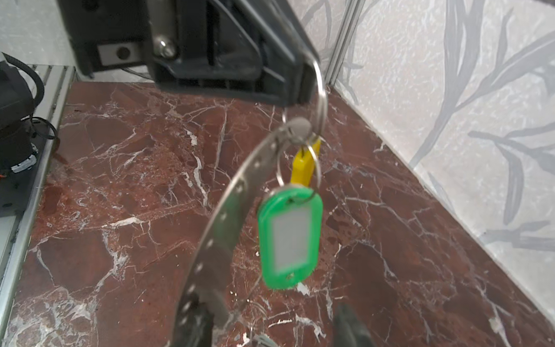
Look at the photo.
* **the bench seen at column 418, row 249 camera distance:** 498 millimetres
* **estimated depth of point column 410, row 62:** 666 millimetres
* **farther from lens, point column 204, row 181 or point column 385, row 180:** Point column 385, row 180
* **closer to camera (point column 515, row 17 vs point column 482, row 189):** Point column 515, row 17
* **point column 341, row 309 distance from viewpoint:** 90 millimetres
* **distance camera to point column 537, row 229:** 493 millimetres
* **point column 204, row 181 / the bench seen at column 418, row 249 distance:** 389 millimetres
